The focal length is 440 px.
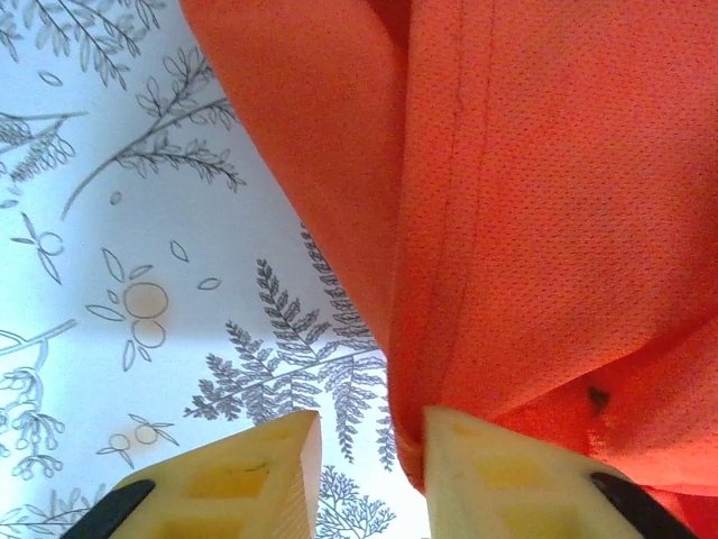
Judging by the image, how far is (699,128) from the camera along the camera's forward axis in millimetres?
90

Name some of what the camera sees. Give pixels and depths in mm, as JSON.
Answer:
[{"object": "t-shirt", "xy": [539, 202], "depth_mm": 88}]

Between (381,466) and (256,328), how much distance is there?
59mm

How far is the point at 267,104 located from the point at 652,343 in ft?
0.32

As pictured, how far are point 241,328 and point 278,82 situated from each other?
69 millimetres

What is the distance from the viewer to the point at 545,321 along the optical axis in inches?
3.54

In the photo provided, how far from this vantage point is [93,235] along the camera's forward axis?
122mm

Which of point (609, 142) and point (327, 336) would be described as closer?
point (609, 142)

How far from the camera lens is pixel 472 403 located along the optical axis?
9.4 cm

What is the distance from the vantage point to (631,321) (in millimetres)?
91

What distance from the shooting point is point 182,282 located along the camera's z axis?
0.12 m

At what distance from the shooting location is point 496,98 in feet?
0.28

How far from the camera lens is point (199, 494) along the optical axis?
0.07 metres

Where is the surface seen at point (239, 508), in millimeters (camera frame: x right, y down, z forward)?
(-17, 32, 59)

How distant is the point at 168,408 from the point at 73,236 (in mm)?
57

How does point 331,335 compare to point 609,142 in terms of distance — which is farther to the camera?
point 331,335

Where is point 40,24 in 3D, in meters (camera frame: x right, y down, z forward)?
(-0.082, -0.063, 0.111)
